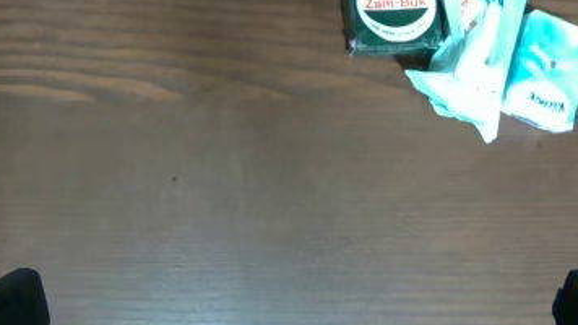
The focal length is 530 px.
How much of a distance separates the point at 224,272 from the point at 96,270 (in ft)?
0.271

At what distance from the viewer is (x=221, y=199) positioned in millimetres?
359

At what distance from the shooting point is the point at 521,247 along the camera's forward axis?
37.4 cm

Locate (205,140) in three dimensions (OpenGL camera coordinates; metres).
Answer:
(-0.057, 0.015, -0.361)

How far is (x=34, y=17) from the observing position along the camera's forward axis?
0.357 m

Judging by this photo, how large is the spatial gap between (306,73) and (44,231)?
0.665ft

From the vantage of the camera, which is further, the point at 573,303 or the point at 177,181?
the point at 177,181

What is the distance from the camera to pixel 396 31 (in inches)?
13.86

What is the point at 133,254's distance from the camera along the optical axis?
1.155ft

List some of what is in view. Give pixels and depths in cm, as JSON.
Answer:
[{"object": "dark green Zam-Buk tin", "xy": [393, 5], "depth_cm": 35.2}]

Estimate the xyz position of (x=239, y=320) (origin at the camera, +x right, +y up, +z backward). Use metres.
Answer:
(-0.032, -0.103, -0.355)

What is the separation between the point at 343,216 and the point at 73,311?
0.185 meters

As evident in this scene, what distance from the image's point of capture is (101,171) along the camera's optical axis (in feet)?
1.160

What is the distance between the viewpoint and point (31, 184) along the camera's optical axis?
349 millimetres

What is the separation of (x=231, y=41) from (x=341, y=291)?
187 millimetres

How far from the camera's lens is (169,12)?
36.5 cm

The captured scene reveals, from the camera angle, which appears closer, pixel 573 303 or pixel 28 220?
pixel 573 303
